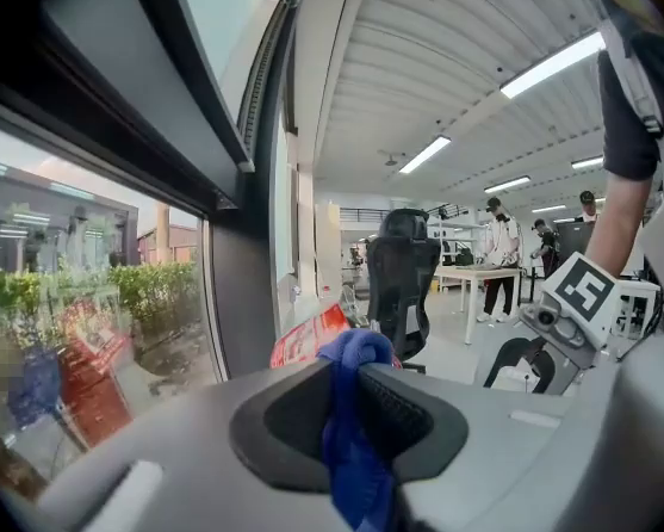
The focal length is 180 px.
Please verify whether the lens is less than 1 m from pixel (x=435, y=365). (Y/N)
N

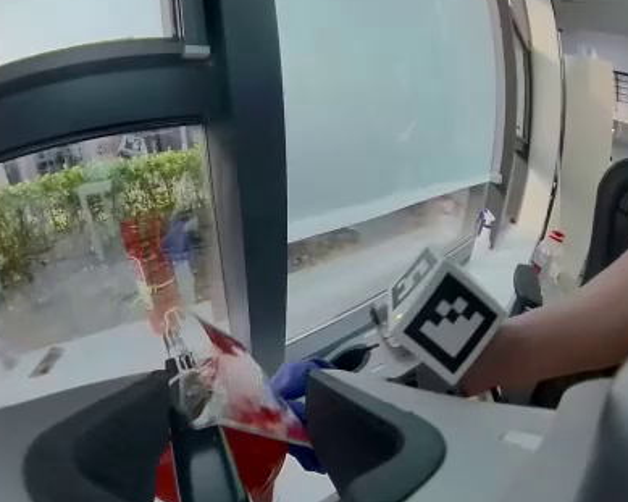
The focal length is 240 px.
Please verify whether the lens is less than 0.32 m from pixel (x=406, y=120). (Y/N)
N

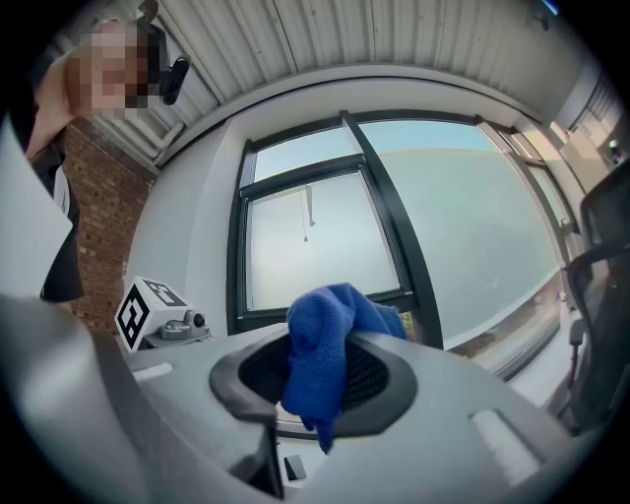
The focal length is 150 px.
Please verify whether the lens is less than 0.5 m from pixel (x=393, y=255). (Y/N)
N

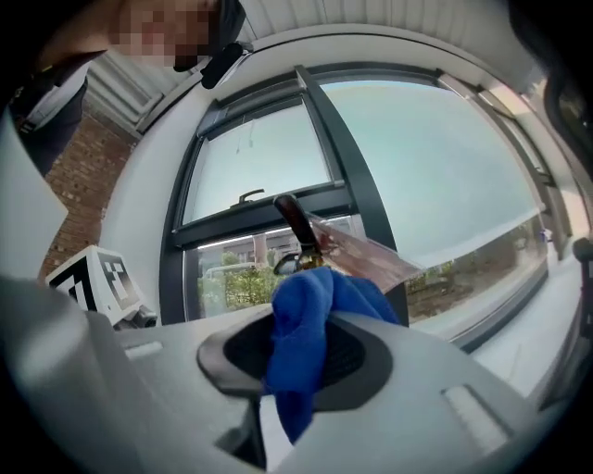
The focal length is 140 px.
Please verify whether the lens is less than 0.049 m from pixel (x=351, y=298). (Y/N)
N

